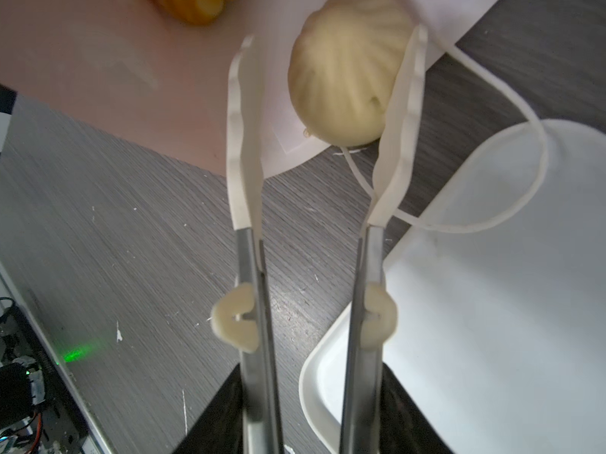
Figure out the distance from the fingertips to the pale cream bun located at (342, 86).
about 123 mm
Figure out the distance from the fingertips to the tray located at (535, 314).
about 128 mm
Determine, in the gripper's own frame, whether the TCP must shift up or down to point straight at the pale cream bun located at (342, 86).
up
